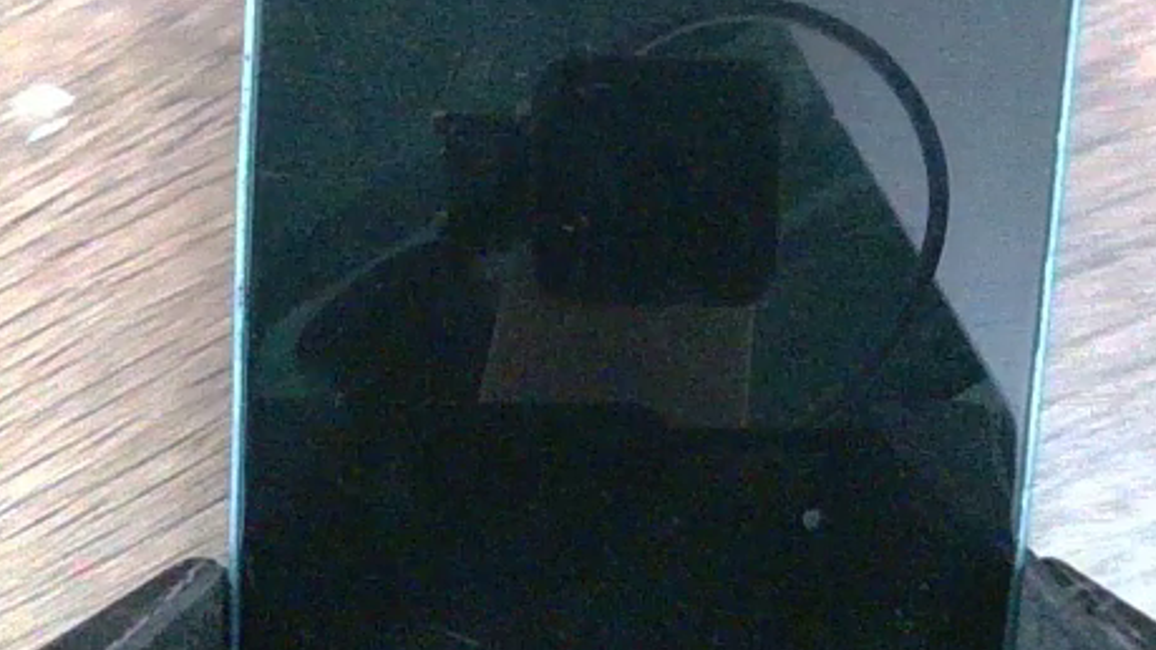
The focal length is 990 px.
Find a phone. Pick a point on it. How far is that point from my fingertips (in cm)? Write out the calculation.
Where the fingertips would meet: pixel (618, 621), depth ≈ 9.5 cm
Phone: pixel (638, 366), depth ≈ 8.3 cm
Ahead = object depth - fingertip depth = 8.3 - 9.5 = -1.2 cm
Right of the fingertips ≈ 0.1 cm
Down from the fingertips ≈ -2.6 cm
Straight-line distance = √(ahead² + right² + down²) = √((-1.2)² + 0.1² + (-2.6)²) = 2.9 cm
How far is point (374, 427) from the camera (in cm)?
8.4
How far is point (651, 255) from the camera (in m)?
0.082
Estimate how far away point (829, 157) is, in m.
0.081
